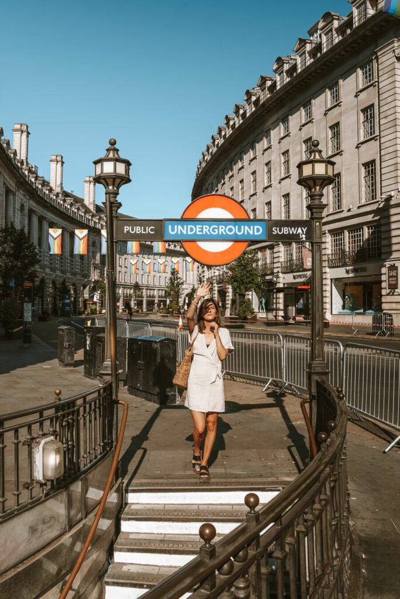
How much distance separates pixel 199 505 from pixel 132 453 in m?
1.58

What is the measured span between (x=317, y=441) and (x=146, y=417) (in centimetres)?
359

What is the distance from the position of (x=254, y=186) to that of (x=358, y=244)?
17.6 meters

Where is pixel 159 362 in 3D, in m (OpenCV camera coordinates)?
(-0.82, 1.28, 9.31)

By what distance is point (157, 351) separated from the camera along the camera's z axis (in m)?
9.23

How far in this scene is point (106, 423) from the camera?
514 centimetres

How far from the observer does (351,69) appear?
102 feet

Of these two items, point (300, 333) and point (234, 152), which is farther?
point (234, 152)

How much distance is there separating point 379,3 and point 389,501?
32387 millimetres

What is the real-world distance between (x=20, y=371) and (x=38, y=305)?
56557mm

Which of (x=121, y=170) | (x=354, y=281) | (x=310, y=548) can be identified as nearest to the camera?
(x=310, y=548)

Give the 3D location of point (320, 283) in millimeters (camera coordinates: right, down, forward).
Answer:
(1537, -206, 5934)

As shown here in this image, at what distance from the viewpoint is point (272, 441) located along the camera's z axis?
6.71 m

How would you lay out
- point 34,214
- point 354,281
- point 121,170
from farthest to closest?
point 34,214 > point 354,281 > point 121,170

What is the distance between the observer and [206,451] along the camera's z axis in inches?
202

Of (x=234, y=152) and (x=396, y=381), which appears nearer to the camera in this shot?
(x=396, y=381)

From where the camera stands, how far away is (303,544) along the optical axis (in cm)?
233

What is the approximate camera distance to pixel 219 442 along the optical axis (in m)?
6.61

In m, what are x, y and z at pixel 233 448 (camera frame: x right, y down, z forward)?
(0.46, 2.04, 6.35)

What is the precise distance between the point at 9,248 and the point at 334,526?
37423mm

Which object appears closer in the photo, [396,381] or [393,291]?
[396,381]

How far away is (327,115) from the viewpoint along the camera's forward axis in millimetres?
33719

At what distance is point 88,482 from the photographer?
466cm
